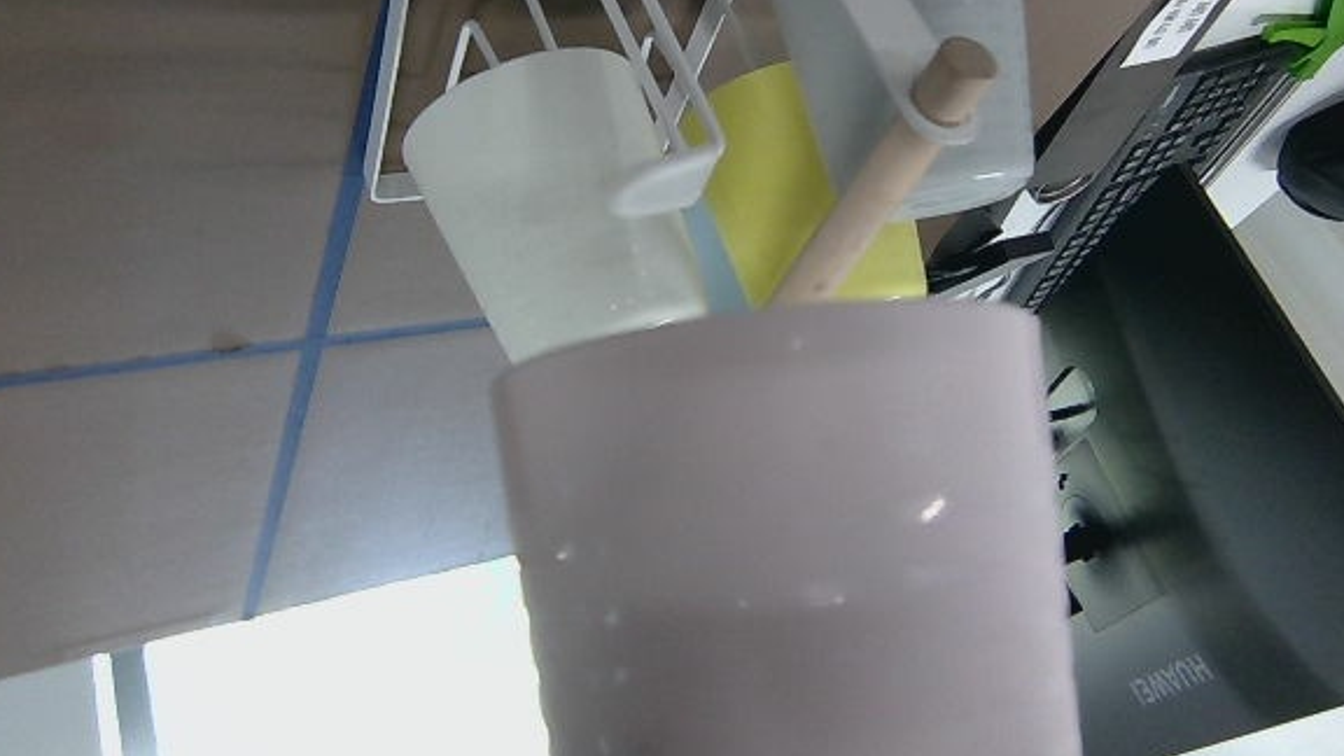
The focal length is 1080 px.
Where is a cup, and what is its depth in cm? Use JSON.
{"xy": [787, 528], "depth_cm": 10.7}
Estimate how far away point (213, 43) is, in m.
0.34
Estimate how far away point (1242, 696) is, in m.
0.70
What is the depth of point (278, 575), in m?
0.79
